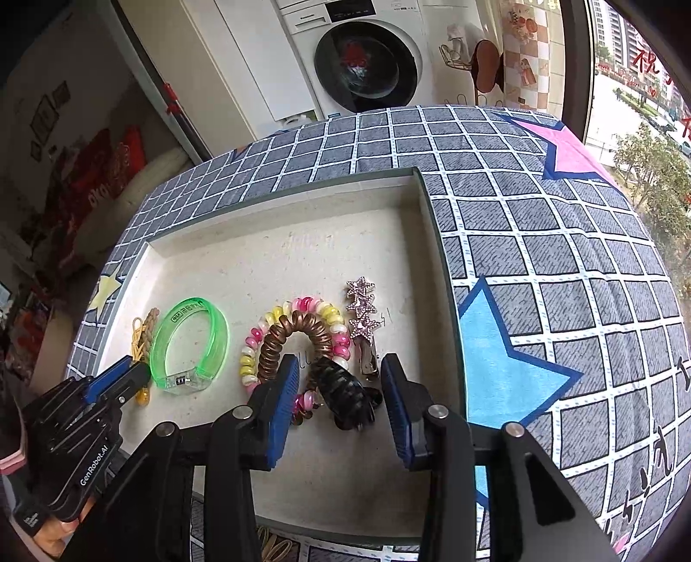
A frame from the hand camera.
Which is nearer to the camera, would you say: the black hair clip @ (346, 394) or the star hair clip @ (363, 311)?

The black hair clip is nearer the lens.

Which is nearer to the camera, would you say: the spot at (369, 264) or the shallow cream tray @ (276, 260)?

The spot at (369, 264) is nearer the lens.

Which is nearer to the camera, would you say: the spot at (373, 407) or the tablecloth @ (540, 242)?

The spot at (373, 407) is nearer the lens.

Which is nearer to the camera, would you say: the spot at (313, 232) or the spot at (534, 389)?

The spot at (534, 389) is nearer the lens.

Which is nearer to the camera, would you say: the spot at (369, 463) or the spot at (233, 472)?

The spot at (233, 472) is nearer the lens.

